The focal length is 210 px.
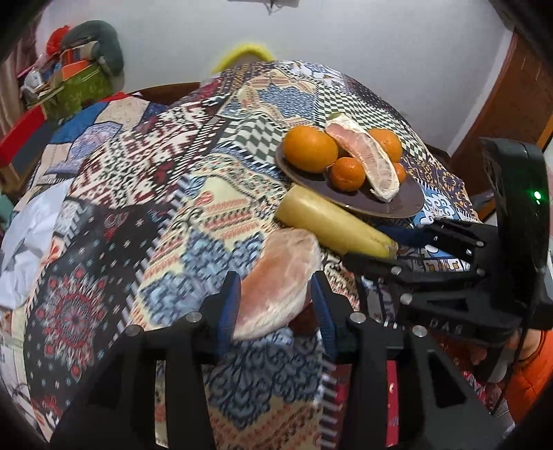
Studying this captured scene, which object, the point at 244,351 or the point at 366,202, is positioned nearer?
the point at 244,351

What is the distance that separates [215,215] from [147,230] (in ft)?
0.206

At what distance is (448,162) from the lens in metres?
1.646

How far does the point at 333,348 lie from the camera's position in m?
0.067

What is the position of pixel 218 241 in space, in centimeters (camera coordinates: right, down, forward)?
(-4.2, 1.3, 15.0)

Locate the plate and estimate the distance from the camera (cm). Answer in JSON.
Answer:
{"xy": [380, 204], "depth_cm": 21.3}

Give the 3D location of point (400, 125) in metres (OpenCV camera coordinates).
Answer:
(0.329, -0.261, 0.457)

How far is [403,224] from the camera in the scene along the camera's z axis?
210 millimetres

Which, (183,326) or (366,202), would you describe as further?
(366,202)

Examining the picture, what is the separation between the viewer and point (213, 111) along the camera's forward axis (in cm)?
28.8

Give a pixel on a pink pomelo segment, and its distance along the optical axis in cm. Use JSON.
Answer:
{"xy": [280, 283], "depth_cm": 12.3}

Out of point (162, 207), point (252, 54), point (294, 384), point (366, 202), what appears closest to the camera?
point (294, 384)

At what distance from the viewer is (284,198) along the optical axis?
0.543 ft

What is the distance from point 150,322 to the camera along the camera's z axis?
101 mm

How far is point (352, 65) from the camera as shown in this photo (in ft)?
3.538

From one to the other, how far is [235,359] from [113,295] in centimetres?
10.1

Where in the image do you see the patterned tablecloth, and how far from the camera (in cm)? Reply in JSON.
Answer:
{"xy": [138, 194], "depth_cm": 17.6}

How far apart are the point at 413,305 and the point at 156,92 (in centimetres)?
93.5

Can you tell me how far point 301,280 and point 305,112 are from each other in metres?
0.337

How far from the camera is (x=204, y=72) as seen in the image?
41.62 inches
